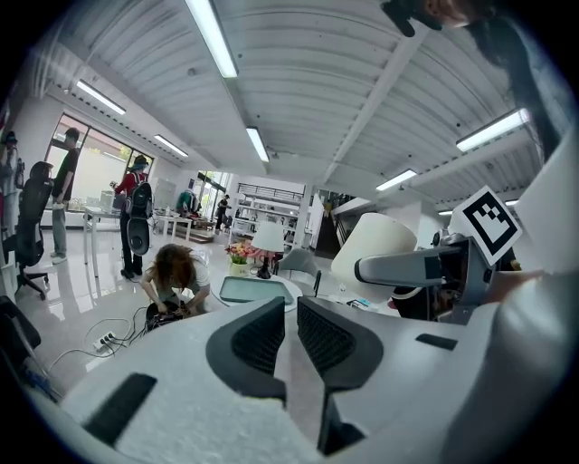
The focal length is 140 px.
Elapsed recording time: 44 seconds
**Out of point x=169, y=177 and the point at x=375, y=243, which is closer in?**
the point at x=375, y=243

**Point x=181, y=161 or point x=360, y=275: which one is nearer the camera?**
point x=360, y=275

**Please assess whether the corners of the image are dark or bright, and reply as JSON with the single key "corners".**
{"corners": "dark"}

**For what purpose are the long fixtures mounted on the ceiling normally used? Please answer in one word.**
Lighting

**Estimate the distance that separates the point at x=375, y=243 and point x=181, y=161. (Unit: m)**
6.09 m

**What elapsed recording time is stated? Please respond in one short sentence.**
The stated elapsed recording time is 44 seconds.

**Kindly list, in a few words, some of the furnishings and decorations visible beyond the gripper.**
Lamp, flowers, chairs, tables, shelves

